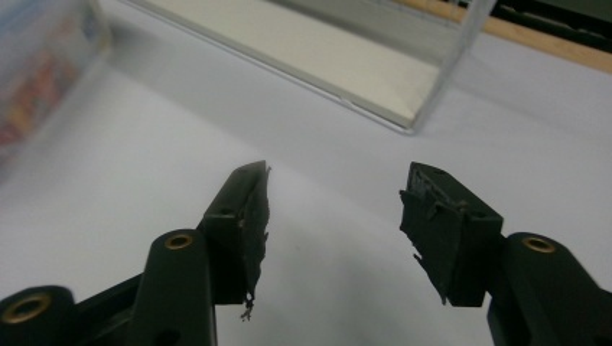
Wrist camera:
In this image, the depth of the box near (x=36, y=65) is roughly 21 cm.
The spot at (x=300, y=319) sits 16 cm from the camera.
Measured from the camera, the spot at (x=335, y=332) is 16 cm away.
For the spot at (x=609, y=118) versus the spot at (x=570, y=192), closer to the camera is the spot at (x=570, y=192).
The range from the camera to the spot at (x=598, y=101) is 29 cm.
